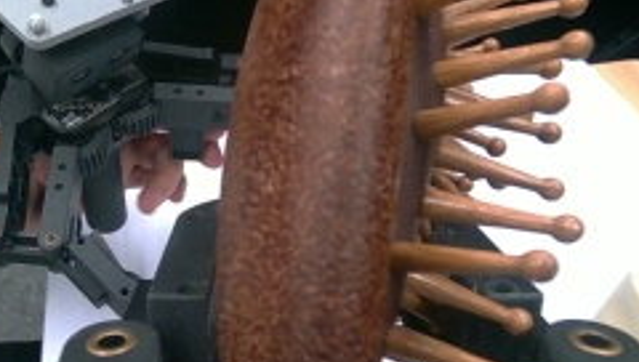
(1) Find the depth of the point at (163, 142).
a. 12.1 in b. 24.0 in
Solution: a
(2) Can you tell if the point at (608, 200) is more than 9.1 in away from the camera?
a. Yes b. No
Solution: a
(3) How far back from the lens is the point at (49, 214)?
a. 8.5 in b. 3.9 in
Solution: a
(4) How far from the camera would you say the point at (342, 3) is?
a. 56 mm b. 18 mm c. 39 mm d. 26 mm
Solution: a
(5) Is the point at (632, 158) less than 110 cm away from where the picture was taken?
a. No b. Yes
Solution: b
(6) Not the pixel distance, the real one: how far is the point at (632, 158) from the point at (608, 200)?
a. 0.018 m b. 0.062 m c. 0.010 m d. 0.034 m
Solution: b
